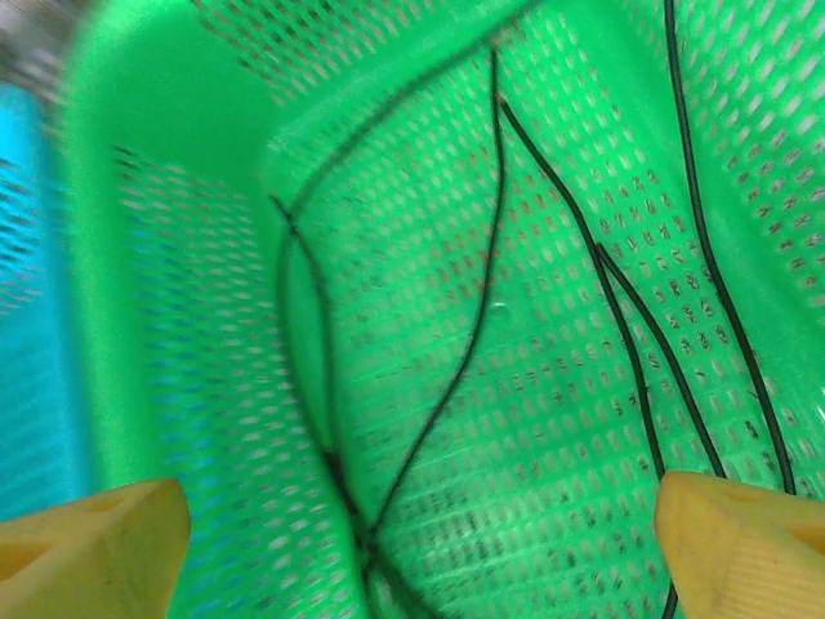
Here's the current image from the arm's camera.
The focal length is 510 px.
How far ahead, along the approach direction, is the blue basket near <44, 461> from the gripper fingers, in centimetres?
Roughly 17.8 centimeters ahead of the tips.

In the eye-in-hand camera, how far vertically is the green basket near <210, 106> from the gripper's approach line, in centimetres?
A correction of 5.8 centimeters up.

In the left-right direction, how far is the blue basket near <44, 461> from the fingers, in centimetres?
Roughly 23.6 centimeters to the left.

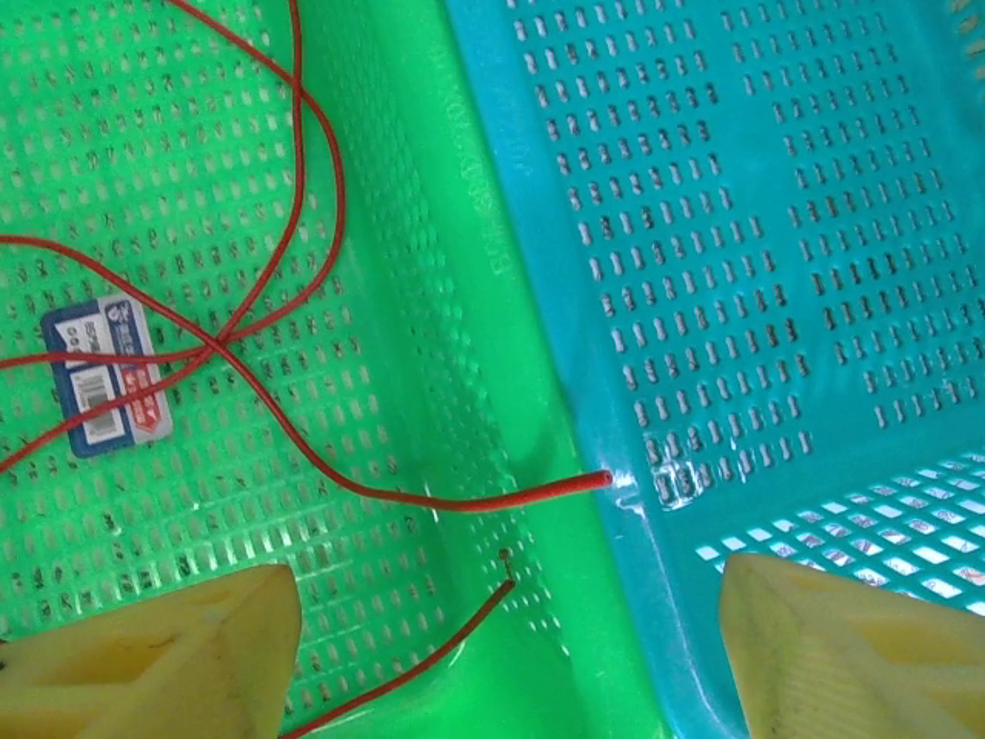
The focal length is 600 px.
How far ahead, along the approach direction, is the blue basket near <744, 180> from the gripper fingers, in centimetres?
Roughly 19.2 centimeters ahead of the tips.

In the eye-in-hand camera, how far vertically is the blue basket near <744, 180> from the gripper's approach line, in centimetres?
A correction of 3.4 centimeters up.

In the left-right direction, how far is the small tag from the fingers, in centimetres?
Roughly 14.3 centimeters to the left.

